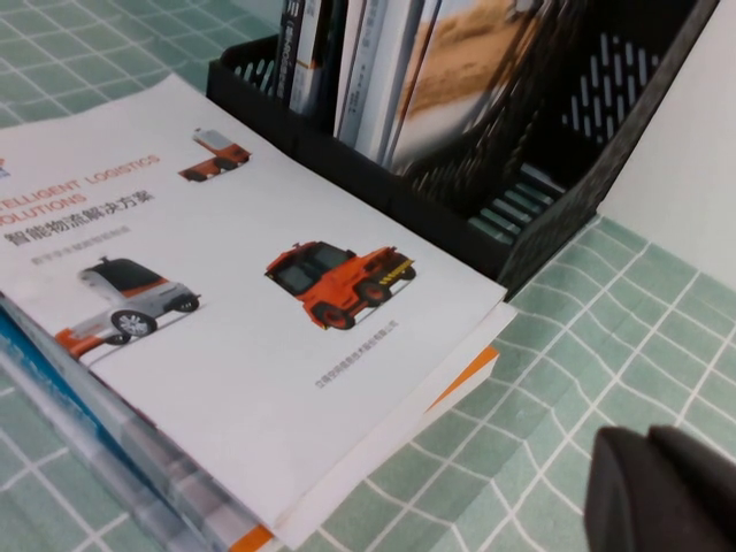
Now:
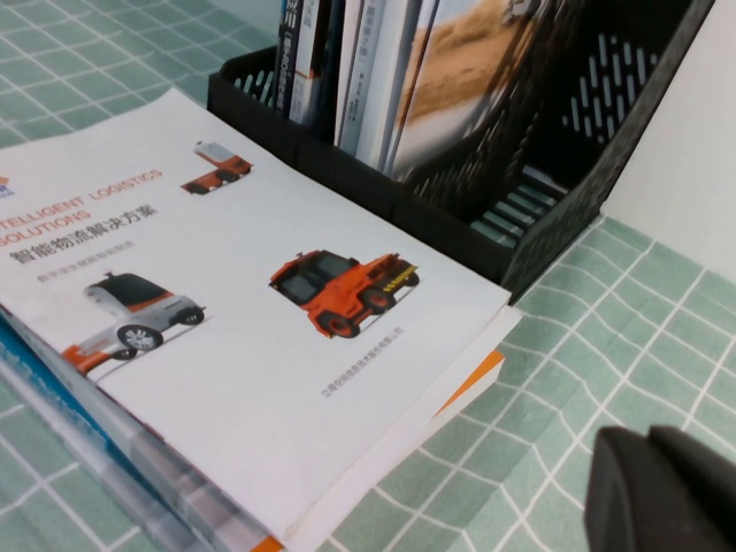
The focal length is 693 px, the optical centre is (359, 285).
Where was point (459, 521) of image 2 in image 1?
[449, 515]
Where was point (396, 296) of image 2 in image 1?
[392, 289]
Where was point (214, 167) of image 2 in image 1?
[212, 154]
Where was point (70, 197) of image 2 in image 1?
[66, 180]
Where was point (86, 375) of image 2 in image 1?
[79, 359]
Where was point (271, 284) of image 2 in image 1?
[267, 274]
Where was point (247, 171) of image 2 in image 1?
[246, 160]
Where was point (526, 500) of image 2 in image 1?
[516, 496]
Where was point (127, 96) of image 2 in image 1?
[125, 80]
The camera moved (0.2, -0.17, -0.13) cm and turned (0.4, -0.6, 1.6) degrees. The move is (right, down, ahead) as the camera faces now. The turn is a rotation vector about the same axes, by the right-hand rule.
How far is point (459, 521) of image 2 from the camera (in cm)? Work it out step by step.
In image 1: (449, 515)
Lens distortion: small
With the camera's turn undone = (449, 515) rotated by (-0.4, 0.6, -1.6) degrees = (463, 518)
Shift in x = 463 - 459 = 4 px, too small to triangulate
Estimated depth ~ 36.6 cm
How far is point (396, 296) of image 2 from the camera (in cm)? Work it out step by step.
In image 1: (392, 289)
Lens distortion: small
With the camera's turn undone = (392, 289) rotated by (-0.4, 0.6, -1.6) degrees = (399, 293)
Shift in x = 399 - 396 = 3 px, too small to triangulate
Estimated depth ~ 41.1 cm
